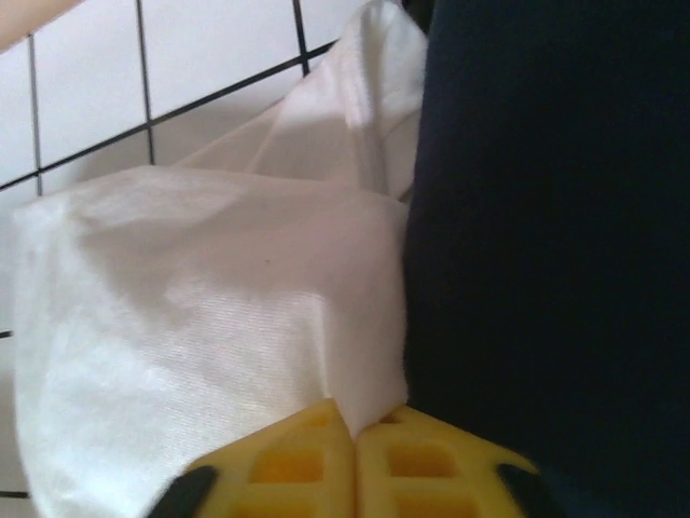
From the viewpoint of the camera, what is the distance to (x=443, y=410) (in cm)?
11.4

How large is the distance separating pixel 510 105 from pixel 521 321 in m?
0.061

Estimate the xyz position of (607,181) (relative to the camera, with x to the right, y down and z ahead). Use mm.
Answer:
(71, -22, 114)

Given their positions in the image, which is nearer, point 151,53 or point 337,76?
point 337,76

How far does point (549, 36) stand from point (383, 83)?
0.070 m

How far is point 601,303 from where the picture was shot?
112 millimetres

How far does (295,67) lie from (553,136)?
12.6cm

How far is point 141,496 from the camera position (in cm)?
13.9

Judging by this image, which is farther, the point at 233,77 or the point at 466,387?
the point at 233,77

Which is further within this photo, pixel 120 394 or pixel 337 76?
pixel 337 76

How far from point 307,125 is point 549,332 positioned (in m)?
0.134

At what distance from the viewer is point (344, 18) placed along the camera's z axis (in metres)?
0.188

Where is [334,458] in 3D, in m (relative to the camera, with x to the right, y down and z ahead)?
(-0.002, 0.030, 0.065)

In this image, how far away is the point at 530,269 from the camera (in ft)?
0.383

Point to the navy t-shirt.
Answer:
(539,217)

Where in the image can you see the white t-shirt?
(215,324)

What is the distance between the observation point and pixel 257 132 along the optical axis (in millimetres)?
199

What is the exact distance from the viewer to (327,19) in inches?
7.54

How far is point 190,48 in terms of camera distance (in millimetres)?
225
